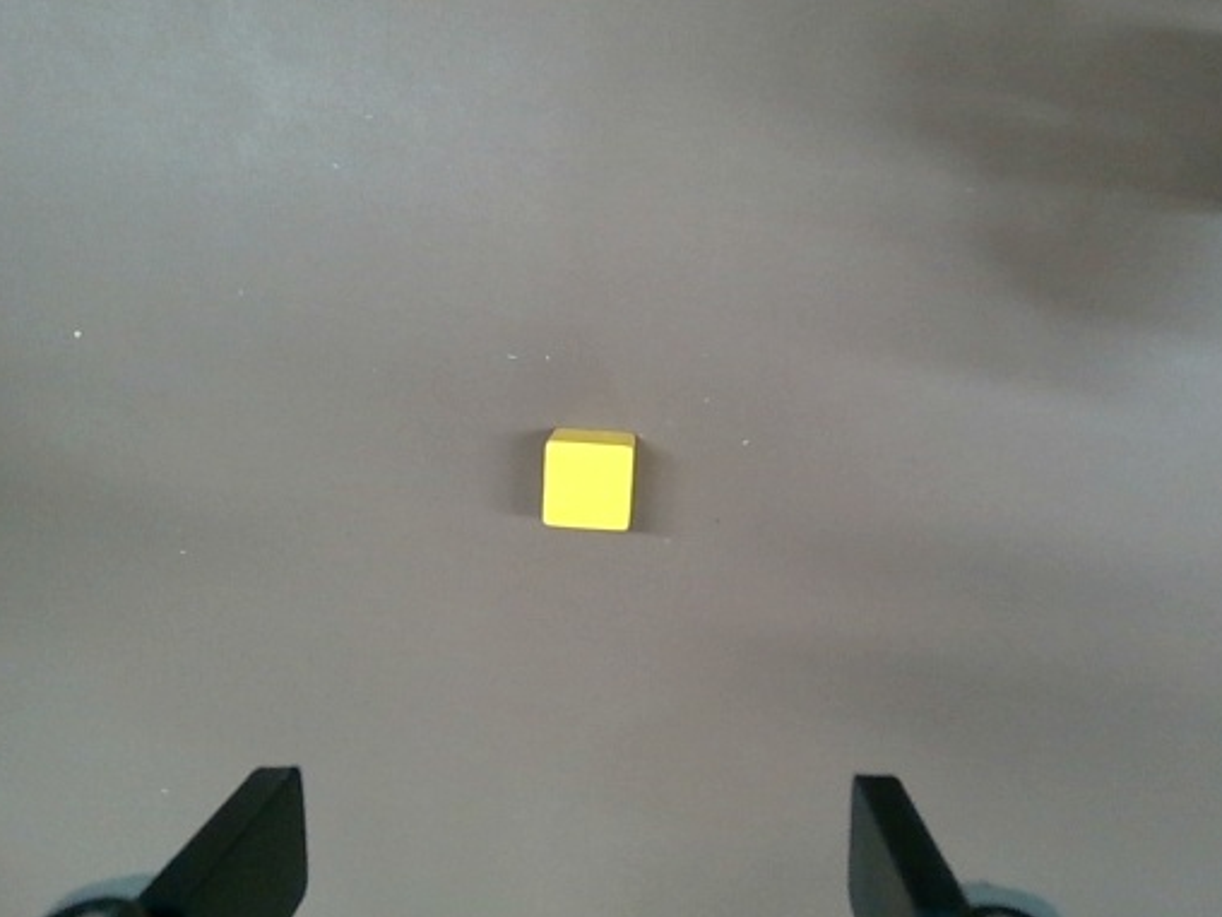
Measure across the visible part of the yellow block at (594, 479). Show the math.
Physical size ≈ 5.0 cm
Edges: (543, 476), (632, 482)
Size in pixels = √((632 - 543)² + (482 - 476)²) = 89 px
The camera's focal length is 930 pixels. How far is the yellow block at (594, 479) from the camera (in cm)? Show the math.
Distance = focal length · physical size / size in pixels = 930 · 5.0 / 89 = 52.2 cm
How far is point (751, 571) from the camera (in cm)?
58.9
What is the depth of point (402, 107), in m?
0.535
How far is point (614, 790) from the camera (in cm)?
62.0
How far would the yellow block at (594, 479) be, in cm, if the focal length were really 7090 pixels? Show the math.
Distance = focal length · physical size / size in pixels = 7090 · 5.0 / 89 = 398.3 cm
